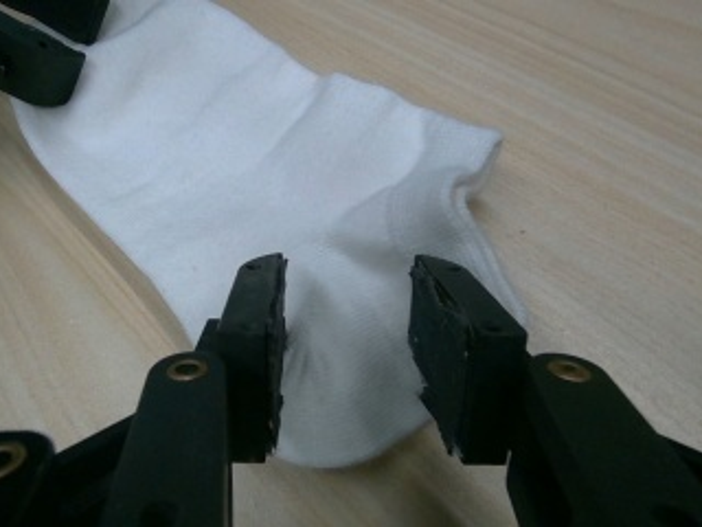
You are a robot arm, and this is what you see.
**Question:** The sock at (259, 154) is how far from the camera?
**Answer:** 130 mm

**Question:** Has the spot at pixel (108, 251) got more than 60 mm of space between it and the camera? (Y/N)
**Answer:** Y

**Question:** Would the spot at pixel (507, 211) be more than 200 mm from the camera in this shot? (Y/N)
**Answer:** N

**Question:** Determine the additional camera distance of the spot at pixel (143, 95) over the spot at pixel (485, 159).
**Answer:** 46 mm

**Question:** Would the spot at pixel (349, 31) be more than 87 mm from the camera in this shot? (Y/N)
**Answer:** Y

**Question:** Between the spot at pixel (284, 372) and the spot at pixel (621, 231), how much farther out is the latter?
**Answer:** 31 mm

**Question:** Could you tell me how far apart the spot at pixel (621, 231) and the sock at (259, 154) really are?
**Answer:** 95 mm

